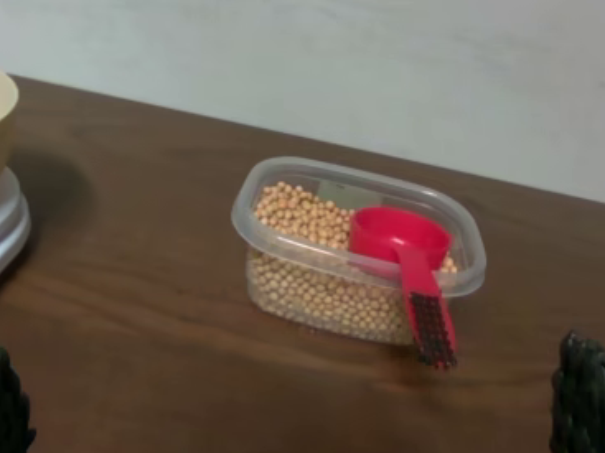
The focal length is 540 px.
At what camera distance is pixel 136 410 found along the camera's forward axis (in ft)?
0.903

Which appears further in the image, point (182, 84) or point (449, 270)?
point (182, 84)

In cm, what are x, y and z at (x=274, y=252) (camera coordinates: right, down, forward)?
(-1.6, 1.5, 30.6)

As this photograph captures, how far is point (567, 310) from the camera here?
426 mm

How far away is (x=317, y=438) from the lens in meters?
0.284

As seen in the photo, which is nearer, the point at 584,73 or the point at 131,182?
the point at 131,182

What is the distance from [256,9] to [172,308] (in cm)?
34.6

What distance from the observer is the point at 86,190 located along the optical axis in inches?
17.10

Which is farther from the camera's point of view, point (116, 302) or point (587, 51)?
point (587, 51)

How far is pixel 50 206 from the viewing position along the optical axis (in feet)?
1.335

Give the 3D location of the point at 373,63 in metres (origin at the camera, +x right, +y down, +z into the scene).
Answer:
(0.075, -0.174, 0.567)

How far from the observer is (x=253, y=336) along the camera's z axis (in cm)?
33.6

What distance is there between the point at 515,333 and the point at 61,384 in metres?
0.300

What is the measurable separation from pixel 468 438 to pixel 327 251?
0.428ft

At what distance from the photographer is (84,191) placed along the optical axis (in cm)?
43.4

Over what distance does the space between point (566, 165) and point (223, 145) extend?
0.387 metres

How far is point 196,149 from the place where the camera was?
53.6cm

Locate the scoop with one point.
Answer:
(399, 244)
